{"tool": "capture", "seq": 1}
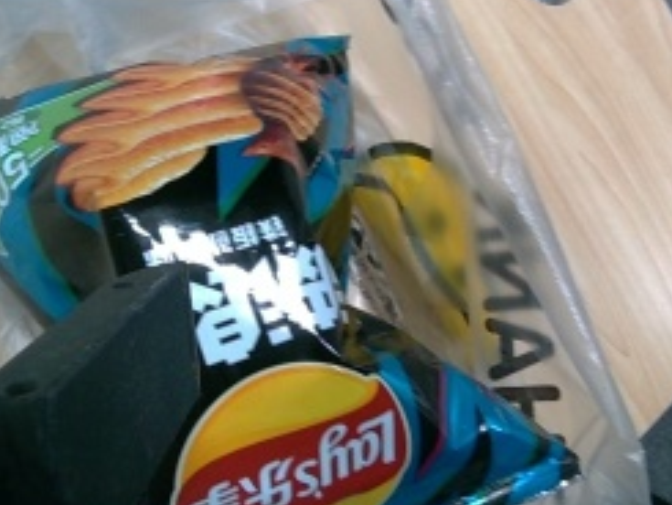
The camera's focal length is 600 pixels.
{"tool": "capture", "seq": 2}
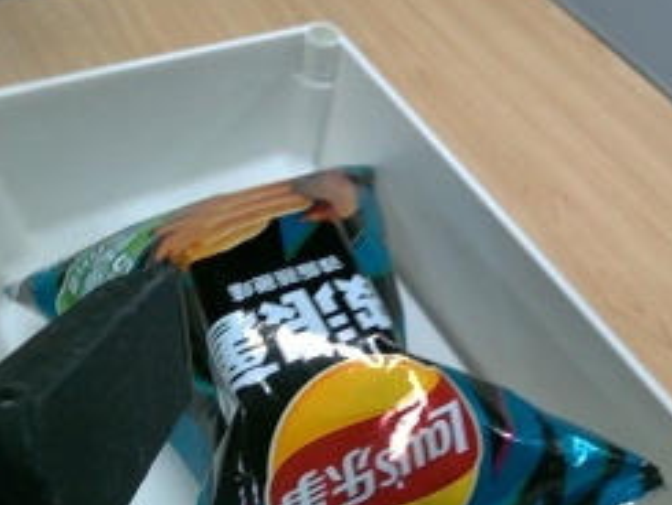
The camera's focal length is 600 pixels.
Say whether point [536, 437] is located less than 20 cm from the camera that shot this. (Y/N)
Y
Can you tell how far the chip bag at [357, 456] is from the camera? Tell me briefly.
Roughly 15.5 cm from the viewpoint.
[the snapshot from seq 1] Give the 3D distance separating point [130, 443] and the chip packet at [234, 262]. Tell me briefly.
Straight line: 7.4 cm.
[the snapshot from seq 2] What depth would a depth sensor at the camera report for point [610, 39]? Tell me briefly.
Roughly 139.9 cm.
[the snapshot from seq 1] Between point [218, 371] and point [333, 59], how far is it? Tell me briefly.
About 13.8 cm apart.
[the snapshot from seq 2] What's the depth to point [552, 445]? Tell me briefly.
17.3 cm, roughly.
